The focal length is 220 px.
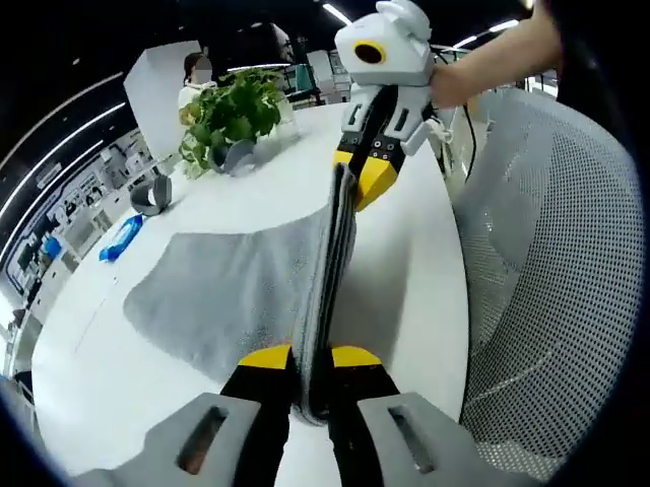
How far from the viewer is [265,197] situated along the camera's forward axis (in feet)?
1.26

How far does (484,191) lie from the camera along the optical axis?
0.19 metres

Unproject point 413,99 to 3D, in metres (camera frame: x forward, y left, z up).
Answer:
(0.140, -0.083, 0.127)

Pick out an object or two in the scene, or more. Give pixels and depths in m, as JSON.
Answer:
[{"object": "white table", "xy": [405, 273], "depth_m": 0.201}]

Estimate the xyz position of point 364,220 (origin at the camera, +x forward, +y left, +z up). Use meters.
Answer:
(0.276, -0.060, 0.034)

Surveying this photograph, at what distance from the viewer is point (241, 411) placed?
4.9cm

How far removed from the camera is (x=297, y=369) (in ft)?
0.29

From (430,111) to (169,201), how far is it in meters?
0.64

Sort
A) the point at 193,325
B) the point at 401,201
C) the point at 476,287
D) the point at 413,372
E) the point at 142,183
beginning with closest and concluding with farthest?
the point at 413,372 → the point at 476,287 → the point at 193,325 → the point at 401,201 → the point at 142,183

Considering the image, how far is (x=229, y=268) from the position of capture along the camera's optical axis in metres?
0.24

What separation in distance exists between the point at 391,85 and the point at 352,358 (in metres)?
0.22

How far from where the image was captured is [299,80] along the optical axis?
147.4 centimetres

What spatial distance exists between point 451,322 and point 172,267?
0.35m

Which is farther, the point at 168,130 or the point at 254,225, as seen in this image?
the point at 168,130

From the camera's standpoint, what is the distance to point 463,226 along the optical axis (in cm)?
22.5

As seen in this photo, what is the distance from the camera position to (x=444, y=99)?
0.528 ft

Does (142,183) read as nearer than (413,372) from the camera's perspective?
No

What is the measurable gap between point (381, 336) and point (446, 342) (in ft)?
0.19
